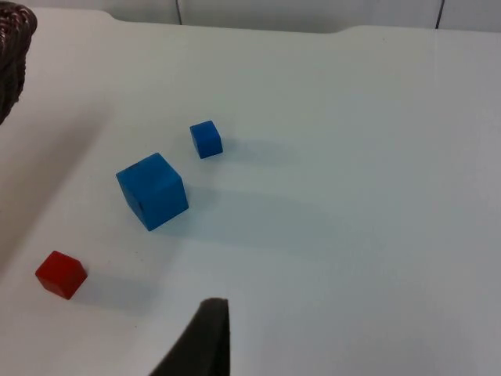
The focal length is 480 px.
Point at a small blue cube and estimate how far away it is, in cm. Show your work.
Location: (205, 139)
Opposite edges: (202, 123), (211, 155)
Size in pixels = sqrt((211 - 202)**2 + (155 - 123)**2) = 33 px
Real size ~ 3.9 cm
Distance = focal length * real size / size in pixels = 480 * 3.9 / 33 = 56.7 cm
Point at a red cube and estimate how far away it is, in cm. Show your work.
Location: (59, 274)
Opposite edges: (44, 260), (78, 288)
Size in pixels = sqrt((78 - 44)**2 + (288 - 260)**2) = 44 px
Real size ~ 4.0 cm
Distance = focal length * real size / size in pixels = 480 * 4.0 / 44 = 43.6 cm
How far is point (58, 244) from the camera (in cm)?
49.3
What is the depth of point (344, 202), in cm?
50.5
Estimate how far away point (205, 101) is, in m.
0.633
